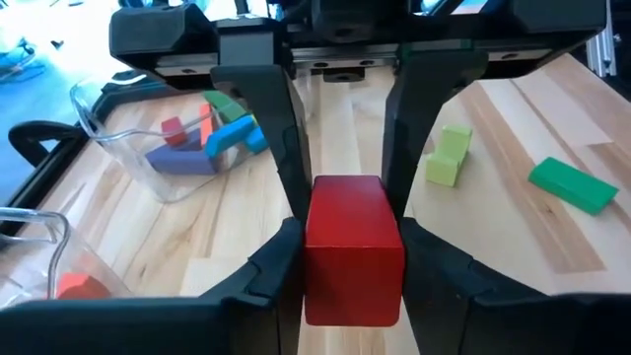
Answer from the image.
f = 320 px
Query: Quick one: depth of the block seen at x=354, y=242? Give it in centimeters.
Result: 9.3 cm
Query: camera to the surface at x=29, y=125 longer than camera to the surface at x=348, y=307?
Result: yep
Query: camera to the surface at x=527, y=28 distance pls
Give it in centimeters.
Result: 10.7 cm
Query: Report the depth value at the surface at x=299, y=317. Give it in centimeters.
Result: 8.8 cm
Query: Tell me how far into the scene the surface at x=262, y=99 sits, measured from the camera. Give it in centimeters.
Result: 12.5 cm
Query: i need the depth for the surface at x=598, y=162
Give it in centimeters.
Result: 31.5 cm
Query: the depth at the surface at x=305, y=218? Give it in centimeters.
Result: 13.5 cm
